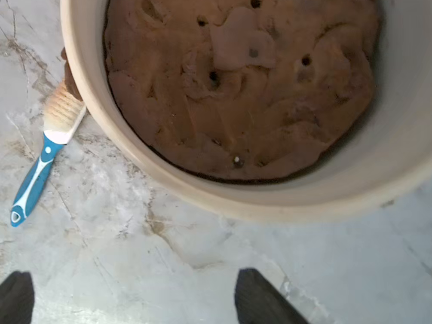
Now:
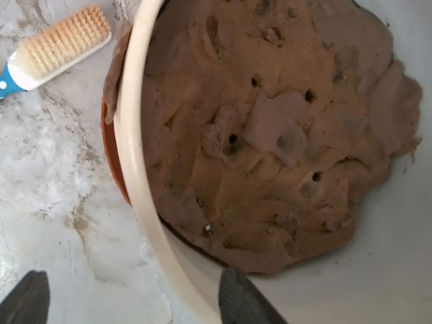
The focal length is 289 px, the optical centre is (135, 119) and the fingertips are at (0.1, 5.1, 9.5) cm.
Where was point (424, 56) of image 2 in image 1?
out of view
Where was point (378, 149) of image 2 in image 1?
[350, 2]
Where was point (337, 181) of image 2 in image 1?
[327, 53]
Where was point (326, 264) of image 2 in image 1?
[365, 130]
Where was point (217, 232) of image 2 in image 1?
[246, 159]
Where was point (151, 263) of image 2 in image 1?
[235, 231]
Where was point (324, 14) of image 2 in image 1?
out of view
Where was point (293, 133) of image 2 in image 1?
[258, 40]
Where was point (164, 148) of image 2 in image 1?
[158, 114]
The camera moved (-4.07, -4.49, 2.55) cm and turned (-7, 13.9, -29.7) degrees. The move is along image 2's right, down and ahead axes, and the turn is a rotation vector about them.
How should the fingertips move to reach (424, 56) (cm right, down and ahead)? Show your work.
In image 1: out of view, so can't triangulate
Estimated depth ≈ 17.4 cm
Right of the camera ≈ 17.4 cm
Down from the camera ≈ -3.5 cm
From the fingertips = (right, down, depth) - fingertips = (17.4, -3.5, 17.4) - (0.1, 5.1, 9.5) = (17.3, -8.6, 7.9) cm
Between the fingers? no
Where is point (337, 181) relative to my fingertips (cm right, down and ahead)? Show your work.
In image 1: (327, 53)
Lens distortion: small
Corrected for the turn = (327, 53) rotated by (7, -13.9, 29.7) degrees = (257, 104)
Shift in x = 257 - 337 = -80 px
Pixels from centre = 257 - 135 = 122 px
Depth = (focal length * move right - pixels from centre * move ahead) / shift = (289 * (-4.07) - 122 * 2.55) / (-80) = (-1176.23 - 311.1) / (-80) = -1487.33 / (-80) = 18.6 cm
Right of the camera ≈ 13.0 cm
Down from the camera ≈ 3.8 cm
From the fingertips = (right, down, depth) - fingertips = (13.0, 3.8, 18.6) - (0.1, 5.1, 9.5) = (12.9, -1.3, 9.1) cm
Between the fingers? no
